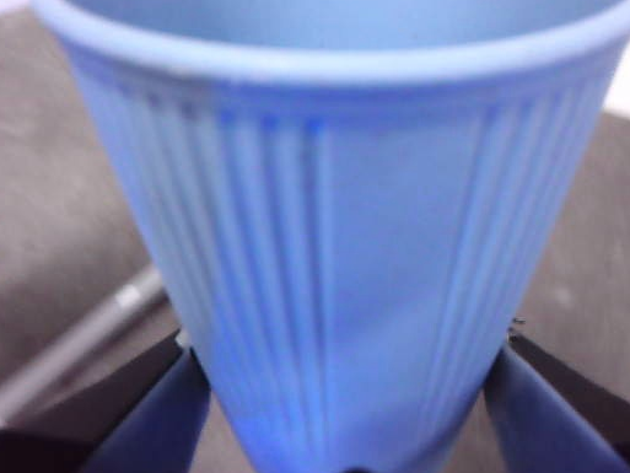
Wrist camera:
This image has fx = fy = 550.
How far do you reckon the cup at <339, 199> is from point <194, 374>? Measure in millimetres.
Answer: That's roughly 69 mm.
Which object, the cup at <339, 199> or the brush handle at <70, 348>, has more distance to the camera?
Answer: That's the brush handle.
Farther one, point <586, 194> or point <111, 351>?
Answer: I'd go with point <586, 194>.
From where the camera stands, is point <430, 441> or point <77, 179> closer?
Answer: I'd say point <430, 441>.
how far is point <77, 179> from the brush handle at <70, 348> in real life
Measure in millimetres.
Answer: Around 194 mm, point to point.
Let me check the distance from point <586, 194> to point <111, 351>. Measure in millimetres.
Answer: Straight line: 443 mm.
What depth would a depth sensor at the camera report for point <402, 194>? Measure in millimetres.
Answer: Close to 57 mm.
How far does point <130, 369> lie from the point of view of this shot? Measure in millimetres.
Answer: Looks like 102 mm.
